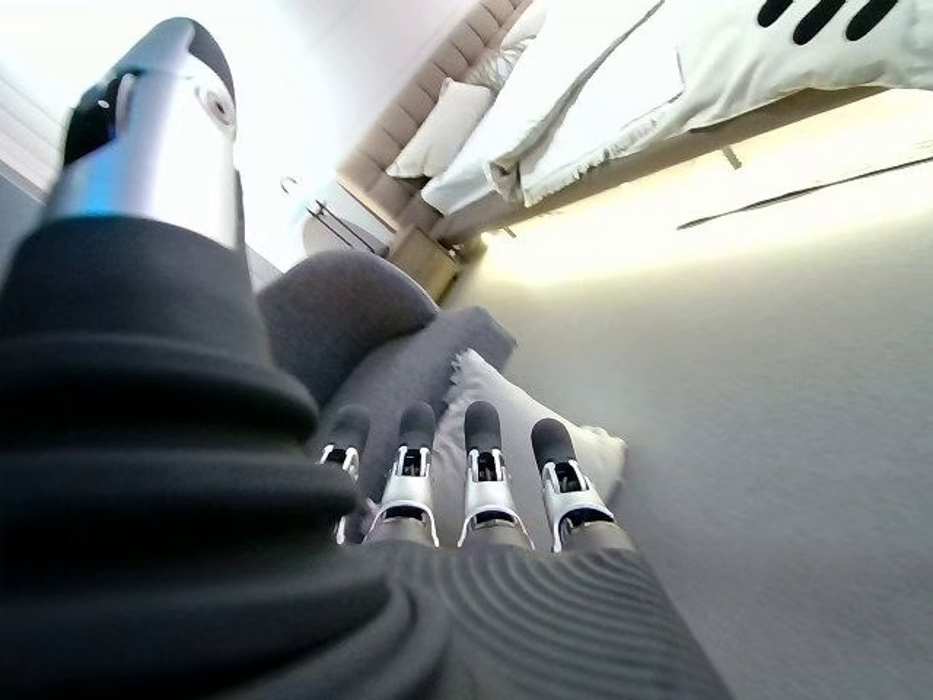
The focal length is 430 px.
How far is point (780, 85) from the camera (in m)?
0.82
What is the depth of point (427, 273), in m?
2.28
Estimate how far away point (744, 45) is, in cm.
85.9
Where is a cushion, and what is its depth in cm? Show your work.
Location: (432, 149)
Edge pixels: (412, 177), (473, 84)
Size in pixels = √((473 − 412)² + (177 − 84)²) = 111 px
Real size ≈ 62.5 cm
Depth = focal length × real size ÷ size in pixels = 430 × 62.5 ÷ 111 = 242.1 cm
